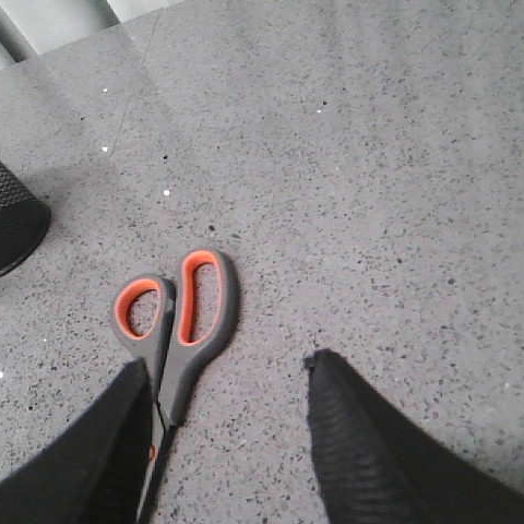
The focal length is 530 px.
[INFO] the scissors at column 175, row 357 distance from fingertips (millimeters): 161
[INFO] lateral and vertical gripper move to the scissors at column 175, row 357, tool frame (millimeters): 29 left and 77 down
